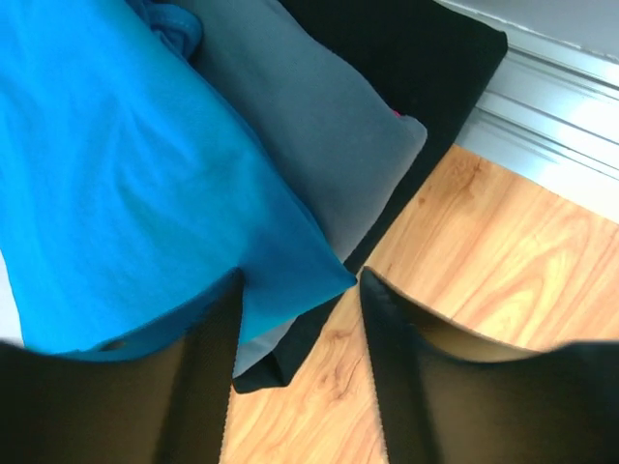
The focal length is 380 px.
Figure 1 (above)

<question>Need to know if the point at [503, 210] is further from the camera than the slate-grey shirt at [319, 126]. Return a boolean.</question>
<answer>True</answer>
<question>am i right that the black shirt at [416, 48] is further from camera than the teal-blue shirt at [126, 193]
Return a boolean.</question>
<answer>True</answer>
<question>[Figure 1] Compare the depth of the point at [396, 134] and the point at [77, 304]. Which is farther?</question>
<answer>I'd go with the point at [77, 304].</answer>
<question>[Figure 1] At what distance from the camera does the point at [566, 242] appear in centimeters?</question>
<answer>It's 18.3 centimetres away.</answer>
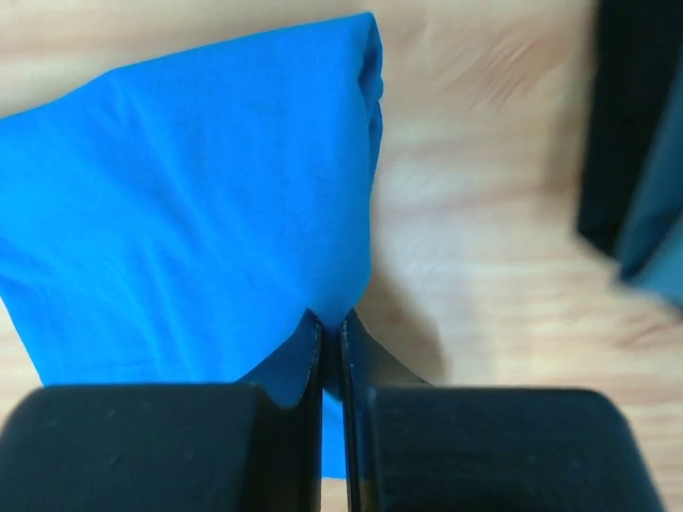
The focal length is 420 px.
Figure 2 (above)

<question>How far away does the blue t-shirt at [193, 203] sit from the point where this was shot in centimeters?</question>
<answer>18.4 centimetres or so.</answer>
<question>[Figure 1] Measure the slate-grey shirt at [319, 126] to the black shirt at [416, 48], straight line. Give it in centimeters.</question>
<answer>They're about 9.3 centimetres apart.</answer>
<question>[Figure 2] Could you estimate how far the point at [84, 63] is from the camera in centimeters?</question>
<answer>About 18.5 centimetres.</answer>
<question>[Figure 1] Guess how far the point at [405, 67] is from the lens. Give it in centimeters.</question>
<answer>It's roughly 19.6 centimetres from the lens.</answer>
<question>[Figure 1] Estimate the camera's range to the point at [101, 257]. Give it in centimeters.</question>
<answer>Approximately 16.1 centimetres.</answer>
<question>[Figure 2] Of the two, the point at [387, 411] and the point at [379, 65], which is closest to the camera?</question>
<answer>Going with the point at [387, 411].</answer>
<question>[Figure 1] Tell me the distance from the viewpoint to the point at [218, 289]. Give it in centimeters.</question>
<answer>It's about 12.1 centimetres away.</answer>
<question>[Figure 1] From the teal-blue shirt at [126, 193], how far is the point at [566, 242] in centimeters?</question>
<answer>Approximately 20.4 centimetres.</answer>
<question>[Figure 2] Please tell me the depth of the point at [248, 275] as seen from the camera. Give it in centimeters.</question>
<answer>The depth is 19.0 centimetres.</answer>
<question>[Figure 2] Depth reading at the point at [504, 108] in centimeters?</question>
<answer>Somewhere near 18.5 centimetres.</answer>
